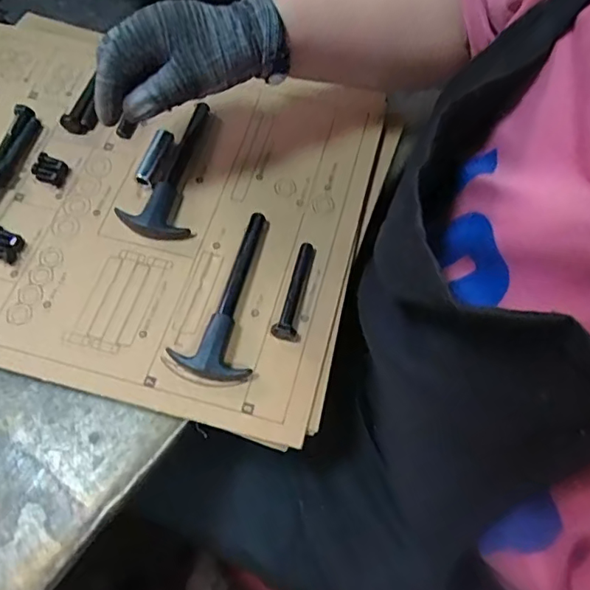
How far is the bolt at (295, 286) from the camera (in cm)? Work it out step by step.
Edges: (303, 243), (285, 340)
Physical size ≈ 7.0 cm
Size in pixels = √((303 - 285)² + (340 - 243)²) = 99 px
Focal length ≈ 530 px
Distance = focal length × physical size / size in pixels = 530 × 7.0 / 99 = 37.5 cm
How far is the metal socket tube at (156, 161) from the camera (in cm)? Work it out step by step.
Edges: (168, 131), (141, 183)
Physical size ≈ 4.7 cm
Size in pixels = √((168 - 141)² + (183 - 131)²) = 59 px
Distance = focal length × physical size / size in pixels = 530 × 4.7 / 59 = 42.2 cm
